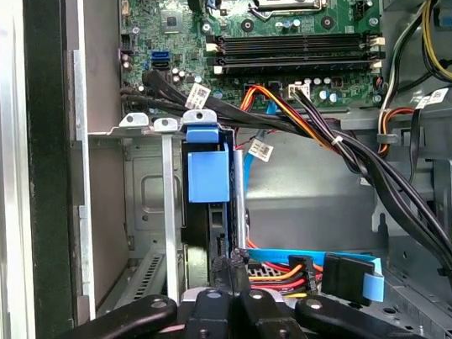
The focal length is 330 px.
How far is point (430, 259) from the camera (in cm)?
25.9
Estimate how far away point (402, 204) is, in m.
0.210
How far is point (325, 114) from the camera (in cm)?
32.2
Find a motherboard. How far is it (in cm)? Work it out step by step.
Location: (226, 13)
Opposite edges: (121, 22), (380, 22)
Size in pixels = 380 - 121 = 259 px
Real size: about 24.4 cm
Distance from the camera = focal length * real size / size in pixels = 330 * 24.4 / 259 = 31.1 cm
